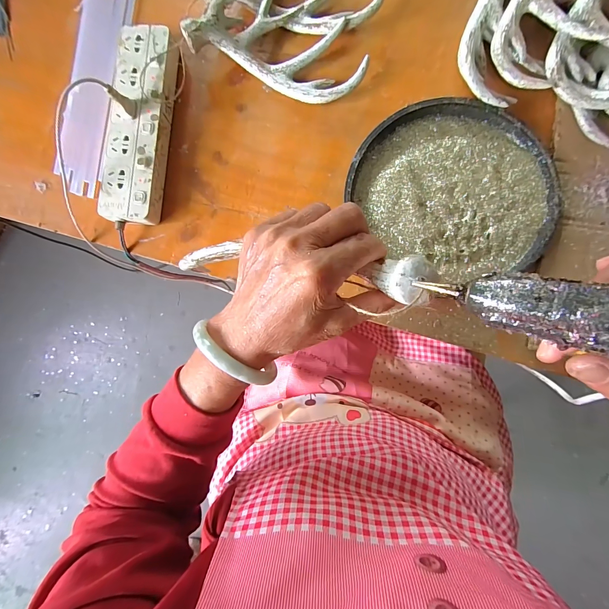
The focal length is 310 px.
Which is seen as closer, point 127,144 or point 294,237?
point 294,237

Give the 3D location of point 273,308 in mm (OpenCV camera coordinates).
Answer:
(-19, 2, 191)

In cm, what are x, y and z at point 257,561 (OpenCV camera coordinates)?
(-2.8, 15.5, 18.7)

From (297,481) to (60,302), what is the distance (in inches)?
46.79

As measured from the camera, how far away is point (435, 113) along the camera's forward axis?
381 millimetres

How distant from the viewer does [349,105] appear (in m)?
0.39

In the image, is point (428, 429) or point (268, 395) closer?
point (428, 429)

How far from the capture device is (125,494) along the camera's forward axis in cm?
23.9

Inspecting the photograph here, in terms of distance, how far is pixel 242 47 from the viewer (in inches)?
15.65

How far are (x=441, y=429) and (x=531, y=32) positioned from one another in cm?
47.5

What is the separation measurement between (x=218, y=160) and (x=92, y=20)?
0.28m

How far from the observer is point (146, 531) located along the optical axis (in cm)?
21.9

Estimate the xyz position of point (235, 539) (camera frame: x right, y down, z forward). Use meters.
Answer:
(-0.046, 0.155, 0.205)

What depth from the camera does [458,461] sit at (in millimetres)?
371

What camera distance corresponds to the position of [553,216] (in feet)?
1.12

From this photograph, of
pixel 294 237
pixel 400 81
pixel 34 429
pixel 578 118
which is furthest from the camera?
pixel 34 429

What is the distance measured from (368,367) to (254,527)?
0.29m

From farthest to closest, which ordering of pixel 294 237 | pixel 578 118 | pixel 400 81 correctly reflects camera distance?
1. pixel 400 81
2. pixel 578 118
3. pixel 294 237

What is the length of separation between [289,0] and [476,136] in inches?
12.32

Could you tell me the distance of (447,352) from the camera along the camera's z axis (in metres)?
0.45

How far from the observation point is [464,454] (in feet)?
1.25

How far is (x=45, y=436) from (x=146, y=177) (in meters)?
1.20

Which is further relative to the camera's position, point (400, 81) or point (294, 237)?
point (400, 81)
